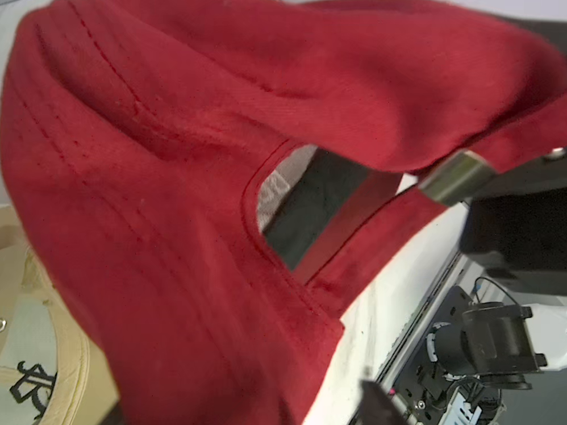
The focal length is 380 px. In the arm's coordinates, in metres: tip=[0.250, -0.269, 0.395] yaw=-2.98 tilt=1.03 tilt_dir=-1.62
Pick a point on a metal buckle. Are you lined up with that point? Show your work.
Metal buckle: at (457, 176)
Where the gripper would land, going straight down: (141, 418)
Gap right in the picture ≈ 0.061 m
Gap up in the picture ≈ 0.061 m
Picture right, in the arm's axes = (cos(yaw), sin(yaw)) = (cos(-2.98), sin(-2.98)) = (-0.987, -0.161)
Picture up, in the arm's axes = (-sin(yaw), cos(yaw)) = (0.161, -0.987)
Move = gap right * picture right + gap up * picture up = 0.061 * (-0.987, -0.161) + 0.061 * (0.161, -0.987) = (-0.050, -0.070) m
Goal = tip + move = (0.250, -0.269) + (-0.050, -0.070) = (0.200, -0.339) m
Length of the move = sqrt((-0.050)^2 + (-0.070)^2) = 0.086 m
Lined up (within 0.02 m)? 0.086 >= 0.02, so no
